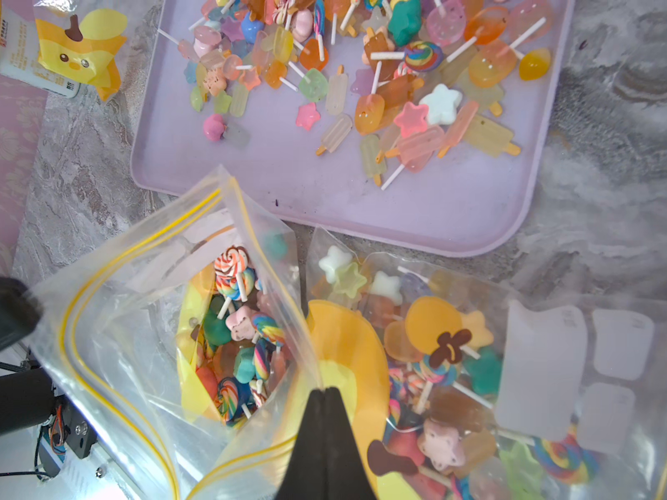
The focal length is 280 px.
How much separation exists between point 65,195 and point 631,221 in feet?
2.011

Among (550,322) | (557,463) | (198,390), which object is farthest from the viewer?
(198,390)

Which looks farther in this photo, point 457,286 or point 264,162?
point 264,162

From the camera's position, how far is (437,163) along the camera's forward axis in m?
0.183

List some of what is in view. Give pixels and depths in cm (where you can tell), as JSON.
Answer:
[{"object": "lilac tray", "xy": [309, 203], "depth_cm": 22.0}, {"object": "clear ziploc bag", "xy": [123, 328]}]

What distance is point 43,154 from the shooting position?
44.8 centimetres

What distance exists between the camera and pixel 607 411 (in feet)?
0.403

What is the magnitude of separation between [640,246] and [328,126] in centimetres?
19.3

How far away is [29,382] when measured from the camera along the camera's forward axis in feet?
1.065

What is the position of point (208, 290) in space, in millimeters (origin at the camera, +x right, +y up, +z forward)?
(-93, -28, 203)

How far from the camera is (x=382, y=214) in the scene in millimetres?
195

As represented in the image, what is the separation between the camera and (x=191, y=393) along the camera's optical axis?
0.210 meters

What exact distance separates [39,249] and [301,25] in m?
0.518

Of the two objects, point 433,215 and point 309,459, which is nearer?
point 309,459

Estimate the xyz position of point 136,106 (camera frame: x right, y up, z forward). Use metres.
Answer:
(-0.253, 0.172, 0.343)

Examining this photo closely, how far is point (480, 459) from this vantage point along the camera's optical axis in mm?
154

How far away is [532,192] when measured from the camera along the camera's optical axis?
164 mm

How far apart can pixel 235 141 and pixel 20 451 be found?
53.0 centimetres
